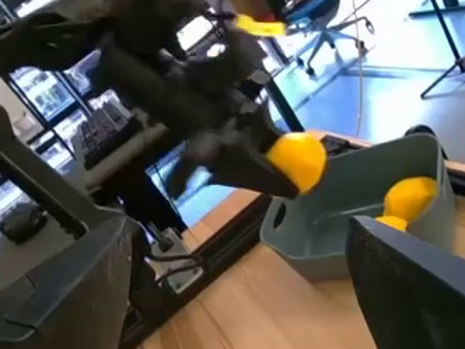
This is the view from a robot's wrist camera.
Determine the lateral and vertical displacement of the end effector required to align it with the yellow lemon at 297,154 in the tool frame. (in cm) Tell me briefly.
Go 6.9 cm to the right and 8.1 cm down.
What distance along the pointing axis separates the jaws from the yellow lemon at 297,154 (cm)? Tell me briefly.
27.4 cm along the approach axis.
